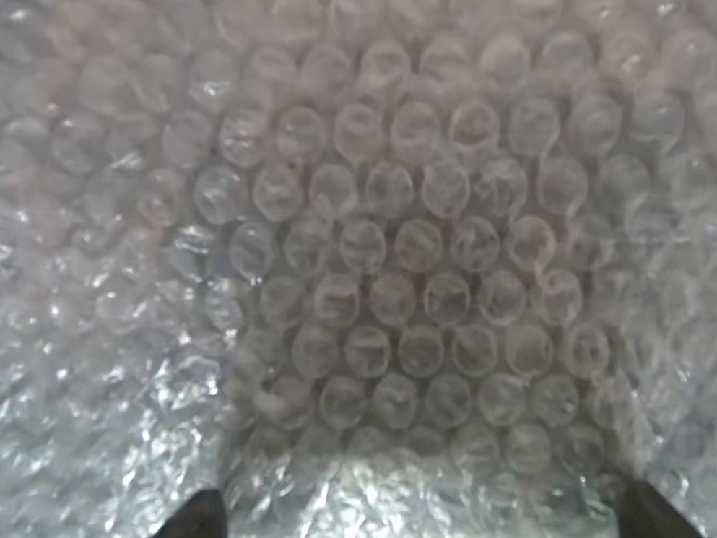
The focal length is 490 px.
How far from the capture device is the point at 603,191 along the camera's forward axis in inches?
3.19

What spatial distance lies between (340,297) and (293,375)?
0.017 meters

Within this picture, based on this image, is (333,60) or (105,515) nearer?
(333,60)

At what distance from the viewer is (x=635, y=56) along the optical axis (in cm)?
7.6

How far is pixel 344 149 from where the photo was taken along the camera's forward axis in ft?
0.288

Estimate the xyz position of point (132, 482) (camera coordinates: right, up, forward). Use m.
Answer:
(-0.044, -0.039, 0.107)

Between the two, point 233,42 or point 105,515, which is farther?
point 105,515

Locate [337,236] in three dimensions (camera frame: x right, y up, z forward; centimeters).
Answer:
(-0.3, 0.6, 9.1)

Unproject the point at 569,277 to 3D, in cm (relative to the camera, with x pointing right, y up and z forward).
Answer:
(3.9, -0.1, 8.5)

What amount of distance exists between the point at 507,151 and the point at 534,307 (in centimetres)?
2.7

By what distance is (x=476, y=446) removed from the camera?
3.69 inches

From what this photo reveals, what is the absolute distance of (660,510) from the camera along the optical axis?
81 mm

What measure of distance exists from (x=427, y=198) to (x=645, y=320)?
45mm

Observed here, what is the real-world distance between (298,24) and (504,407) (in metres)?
0.076

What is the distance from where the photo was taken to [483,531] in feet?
0.317

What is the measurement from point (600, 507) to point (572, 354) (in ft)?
0.096

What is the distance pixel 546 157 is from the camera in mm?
82

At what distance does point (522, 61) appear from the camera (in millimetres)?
80

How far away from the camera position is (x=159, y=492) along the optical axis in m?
0.107

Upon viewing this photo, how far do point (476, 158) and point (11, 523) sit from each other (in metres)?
0.117
